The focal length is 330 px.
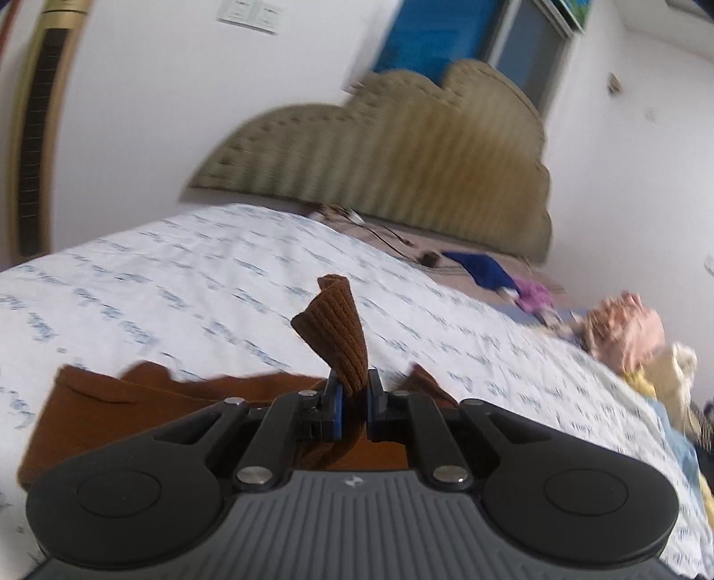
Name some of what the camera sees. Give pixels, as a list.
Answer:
- gold tower fan (40,125)

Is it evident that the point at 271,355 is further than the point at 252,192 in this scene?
No

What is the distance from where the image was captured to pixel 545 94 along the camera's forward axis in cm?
132.5

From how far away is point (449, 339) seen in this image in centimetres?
50.0

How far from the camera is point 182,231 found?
1.584 feet

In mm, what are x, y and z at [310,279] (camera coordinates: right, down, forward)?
(-58, -24, 455)

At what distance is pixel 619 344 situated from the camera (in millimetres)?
731

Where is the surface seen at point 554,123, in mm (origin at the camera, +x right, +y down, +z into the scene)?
(1101, -947, 1400)

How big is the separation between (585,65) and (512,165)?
99.0 cm

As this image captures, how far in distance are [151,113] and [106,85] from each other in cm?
16.6

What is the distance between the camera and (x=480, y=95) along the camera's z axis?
106.5cm

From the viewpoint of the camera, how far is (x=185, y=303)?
31.6 cm

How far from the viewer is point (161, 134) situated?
0.71 metres

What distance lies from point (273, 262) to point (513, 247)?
1.64 metres

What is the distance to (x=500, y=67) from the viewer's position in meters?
1.11

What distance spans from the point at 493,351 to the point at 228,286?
40.9 centimetres

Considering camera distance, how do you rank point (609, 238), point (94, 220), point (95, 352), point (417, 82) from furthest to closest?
point (609, 238) → point (417, 82) → point (94, 220) → point (95, 352)

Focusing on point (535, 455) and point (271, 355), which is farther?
point (271, 355)
